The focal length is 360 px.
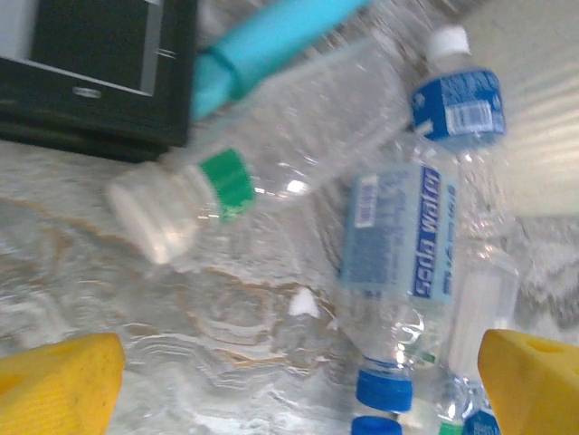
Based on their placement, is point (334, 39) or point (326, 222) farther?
point (334, 39)

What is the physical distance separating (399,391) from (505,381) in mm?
131

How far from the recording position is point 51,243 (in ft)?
0.497

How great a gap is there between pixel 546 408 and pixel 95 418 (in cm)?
9.8

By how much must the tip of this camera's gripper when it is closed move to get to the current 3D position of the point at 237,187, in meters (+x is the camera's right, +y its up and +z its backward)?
(-0.025, 0.048, -0.057)

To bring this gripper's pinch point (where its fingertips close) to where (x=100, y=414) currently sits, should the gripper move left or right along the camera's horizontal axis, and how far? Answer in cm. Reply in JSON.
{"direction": "left", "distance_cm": 4.8}

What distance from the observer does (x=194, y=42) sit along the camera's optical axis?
152 millimetres

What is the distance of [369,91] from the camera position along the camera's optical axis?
0.620ft

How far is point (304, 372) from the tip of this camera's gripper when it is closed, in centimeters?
13.4

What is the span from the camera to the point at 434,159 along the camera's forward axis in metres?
0.214

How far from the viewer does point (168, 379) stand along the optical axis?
17.2cm

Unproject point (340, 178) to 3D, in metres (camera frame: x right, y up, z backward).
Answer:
(0.032, 0.027, -0.246)

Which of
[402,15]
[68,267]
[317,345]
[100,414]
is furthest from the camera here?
[402,15]

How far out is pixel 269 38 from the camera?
0.188m

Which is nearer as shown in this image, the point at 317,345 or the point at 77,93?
the point at 77,93

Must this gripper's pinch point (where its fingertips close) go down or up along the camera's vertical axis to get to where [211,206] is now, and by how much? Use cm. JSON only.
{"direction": "up", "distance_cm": 4.0}

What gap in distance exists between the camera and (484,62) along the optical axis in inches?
11.42

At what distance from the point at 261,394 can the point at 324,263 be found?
8.6cm

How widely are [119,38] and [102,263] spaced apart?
9.6 centimetres

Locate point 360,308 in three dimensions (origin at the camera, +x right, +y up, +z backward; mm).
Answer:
(38, -52, -203)

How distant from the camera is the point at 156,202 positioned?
13.3 cm

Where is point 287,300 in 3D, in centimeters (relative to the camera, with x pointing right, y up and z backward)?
(-0.4, -4.9, -21.3)

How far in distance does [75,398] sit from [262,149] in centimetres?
11.0

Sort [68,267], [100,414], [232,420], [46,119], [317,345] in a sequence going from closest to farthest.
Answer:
[100,414] < [46,119] < [68,267] < [232,420] < [317,345]

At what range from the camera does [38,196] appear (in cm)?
15.1

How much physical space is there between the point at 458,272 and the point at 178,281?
0.558 feet

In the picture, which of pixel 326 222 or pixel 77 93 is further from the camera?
pixel 326 222
